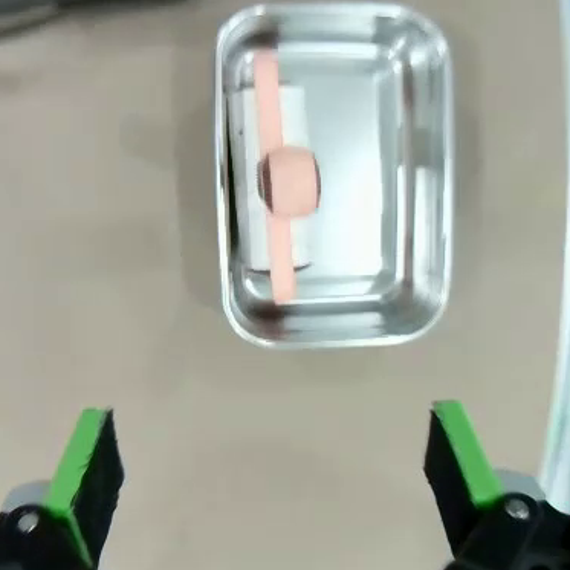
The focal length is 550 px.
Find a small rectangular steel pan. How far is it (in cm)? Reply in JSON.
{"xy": [335, 333], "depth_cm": 31.1}
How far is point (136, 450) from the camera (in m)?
0.370
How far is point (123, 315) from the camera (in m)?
0.353
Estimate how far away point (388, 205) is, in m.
0.351
